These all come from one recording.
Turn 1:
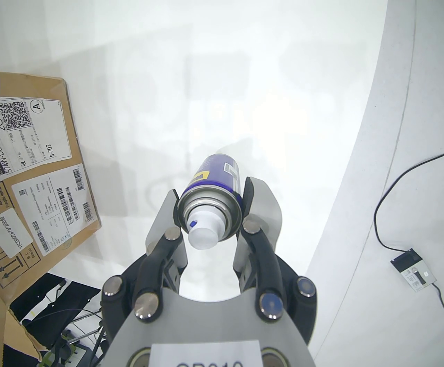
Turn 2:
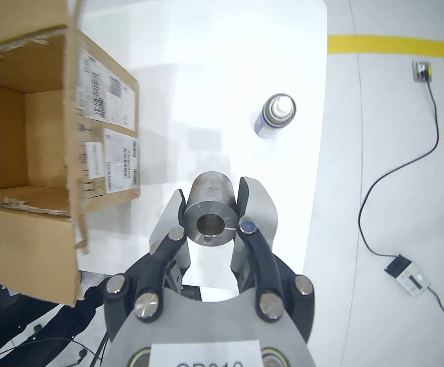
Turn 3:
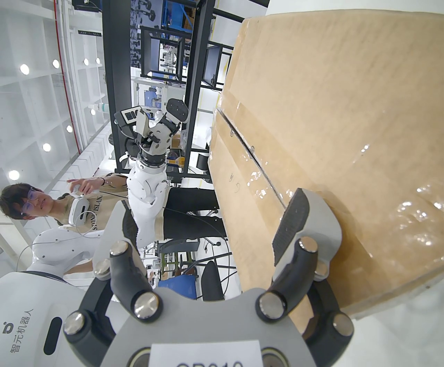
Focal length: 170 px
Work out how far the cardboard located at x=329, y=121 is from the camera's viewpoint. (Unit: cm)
9.0 cm
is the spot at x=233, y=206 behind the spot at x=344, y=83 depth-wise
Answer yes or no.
Yes
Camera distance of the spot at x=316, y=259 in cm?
6.9 cm
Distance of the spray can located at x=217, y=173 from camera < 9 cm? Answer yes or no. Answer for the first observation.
No
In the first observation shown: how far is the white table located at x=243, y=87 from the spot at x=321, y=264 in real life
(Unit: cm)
112.6 cm
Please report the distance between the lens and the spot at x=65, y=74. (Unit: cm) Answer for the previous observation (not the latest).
17.9 cm
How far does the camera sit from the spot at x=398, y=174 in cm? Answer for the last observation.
6.0 cm
